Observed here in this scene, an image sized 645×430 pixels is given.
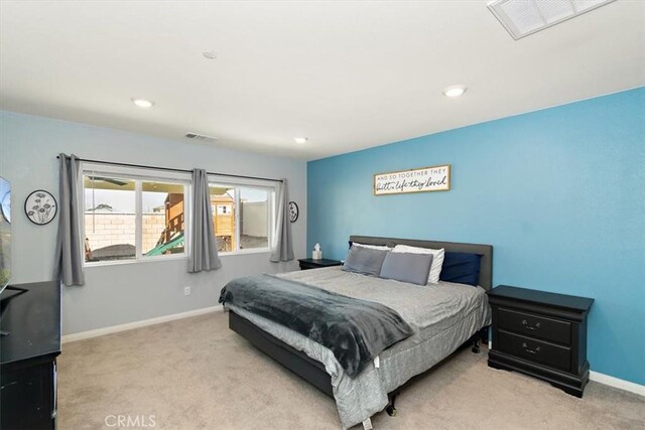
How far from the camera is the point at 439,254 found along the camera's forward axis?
341 centimetres

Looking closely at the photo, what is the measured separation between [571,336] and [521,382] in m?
0.56

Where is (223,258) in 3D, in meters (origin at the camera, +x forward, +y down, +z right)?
(4.63, 0.66, -1.51)

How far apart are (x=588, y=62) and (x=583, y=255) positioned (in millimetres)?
1602

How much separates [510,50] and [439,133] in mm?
1824

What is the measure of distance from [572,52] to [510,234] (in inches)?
68.7

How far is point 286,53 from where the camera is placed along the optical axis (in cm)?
196

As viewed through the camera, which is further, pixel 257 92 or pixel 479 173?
pixel 479 173

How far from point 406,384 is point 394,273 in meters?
1.15

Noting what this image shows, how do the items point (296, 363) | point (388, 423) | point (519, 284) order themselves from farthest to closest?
point (519, 284) → point (296, 363) → point (388, 423)

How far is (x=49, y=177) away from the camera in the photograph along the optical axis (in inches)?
129

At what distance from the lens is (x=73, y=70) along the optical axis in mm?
2180

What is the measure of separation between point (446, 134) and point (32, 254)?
4766 mm

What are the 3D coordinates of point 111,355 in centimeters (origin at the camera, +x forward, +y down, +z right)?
(303, 140, -210)

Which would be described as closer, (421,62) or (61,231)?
(421,62)

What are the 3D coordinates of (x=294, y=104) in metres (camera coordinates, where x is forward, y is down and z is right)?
(2.82, -1.03, -0.26)

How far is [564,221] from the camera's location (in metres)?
2.78

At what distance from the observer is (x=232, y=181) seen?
471cm

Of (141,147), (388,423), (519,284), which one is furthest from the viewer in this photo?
(141,147)

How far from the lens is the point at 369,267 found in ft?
12.2

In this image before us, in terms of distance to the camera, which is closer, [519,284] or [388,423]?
[388,423]

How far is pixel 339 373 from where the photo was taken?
6.52 ft

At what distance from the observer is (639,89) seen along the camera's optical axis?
7.97 feet
